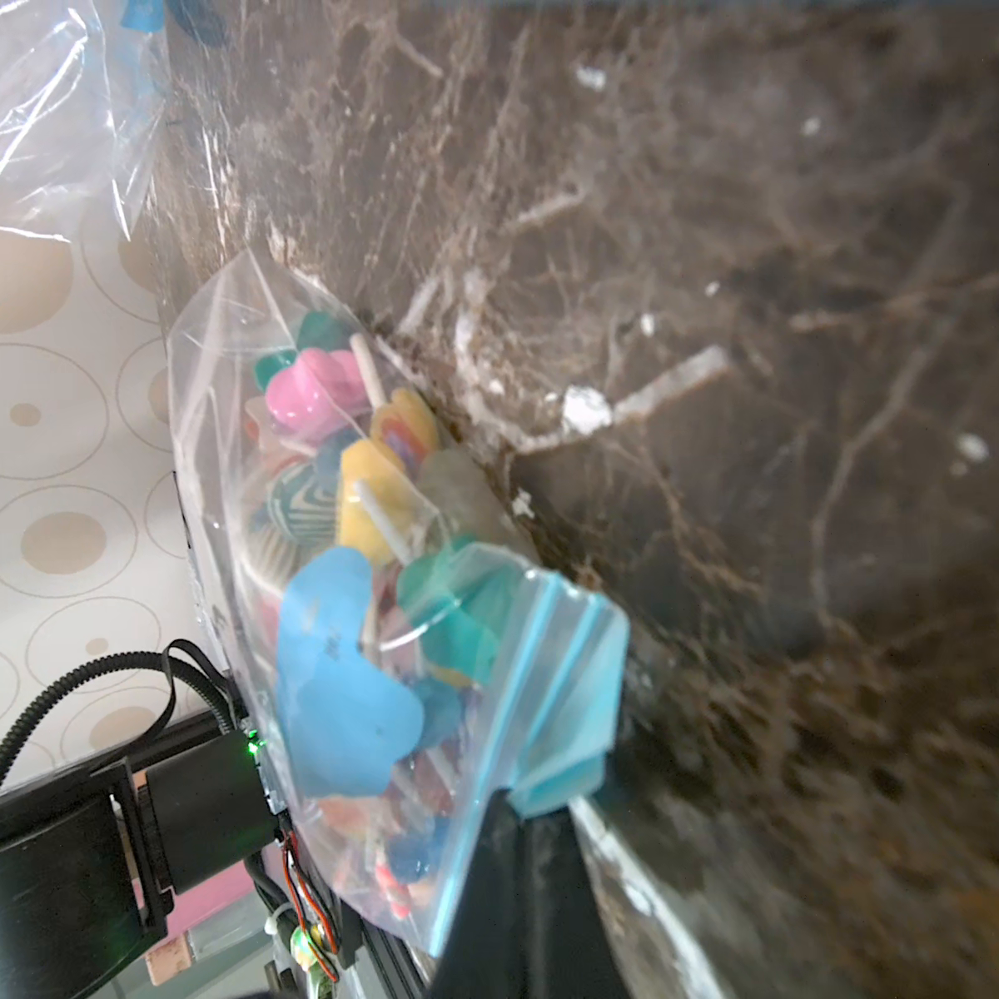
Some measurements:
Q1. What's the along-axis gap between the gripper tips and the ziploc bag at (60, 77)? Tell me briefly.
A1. Estimated 7.1 inches.

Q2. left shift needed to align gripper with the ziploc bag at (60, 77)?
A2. Yes.

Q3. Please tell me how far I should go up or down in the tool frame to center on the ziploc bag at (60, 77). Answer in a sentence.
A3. Go 4.9 inches up.

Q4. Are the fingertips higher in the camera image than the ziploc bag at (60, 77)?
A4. No.

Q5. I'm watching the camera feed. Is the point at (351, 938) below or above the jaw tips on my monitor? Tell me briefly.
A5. In the photo, the point at (351, 938) is below the jaw tips.

